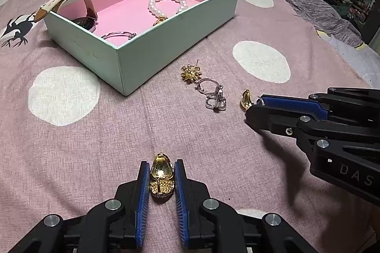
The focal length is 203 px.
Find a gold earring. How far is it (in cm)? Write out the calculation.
Location: (161, 178)
Edges: (162, 152), (162, 200)
Size in the image = 200 − 152 = 48 px
Real size ≈ 3.0 cm
Distance = focal length × real size / size in the image = 203 × 3.0 / 48 = 12.7 cm
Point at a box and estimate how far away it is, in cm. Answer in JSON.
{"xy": [163, 57], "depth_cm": 17.1}
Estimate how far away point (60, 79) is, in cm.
16.7
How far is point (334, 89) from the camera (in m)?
0.124
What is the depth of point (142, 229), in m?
0.073
